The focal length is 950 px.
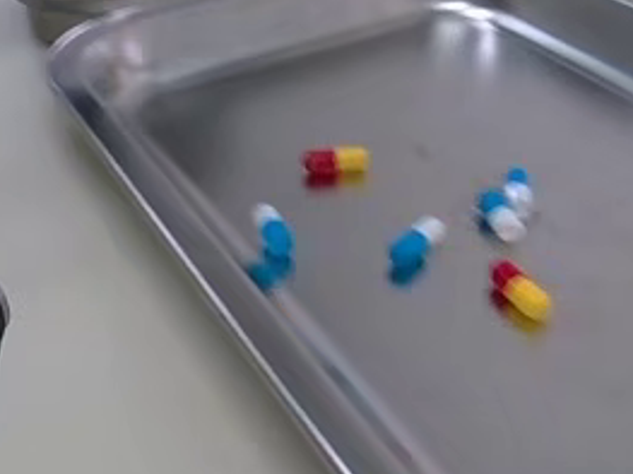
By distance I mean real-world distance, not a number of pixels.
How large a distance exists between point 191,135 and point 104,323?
0.097 metres

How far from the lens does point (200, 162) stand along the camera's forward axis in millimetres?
304

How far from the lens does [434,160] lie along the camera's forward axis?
0.994 feet

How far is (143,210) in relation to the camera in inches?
9.88

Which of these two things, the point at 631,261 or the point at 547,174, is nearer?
the point at 631,261

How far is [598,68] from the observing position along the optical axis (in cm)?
34.6

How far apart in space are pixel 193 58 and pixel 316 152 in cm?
8.4

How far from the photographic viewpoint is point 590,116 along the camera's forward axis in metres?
0.322

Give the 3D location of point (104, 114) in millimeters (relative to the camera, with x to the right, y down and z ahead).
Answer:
(-68, -39, 294)

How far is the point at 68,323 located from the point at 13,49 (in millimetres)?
185

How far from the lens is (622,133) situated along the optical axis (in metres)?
0.312

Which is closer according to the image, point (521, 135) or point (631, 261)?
point (631, 261)

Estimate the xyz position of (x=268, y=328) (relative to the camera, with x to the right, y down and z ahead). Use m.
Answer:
(-0.012, 0.021, 0.216)

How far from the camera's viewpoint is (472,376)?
0.730 ft

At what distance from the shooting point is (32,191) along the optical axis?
296mm

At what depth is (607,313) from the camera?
0.240 metres

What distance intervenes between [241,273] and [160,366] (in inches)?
1.20

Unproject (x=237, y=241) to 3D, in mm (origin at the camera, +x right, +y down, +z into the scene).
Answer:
(-23, 1, 266)

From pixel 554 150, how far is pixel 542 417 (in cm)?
11.7
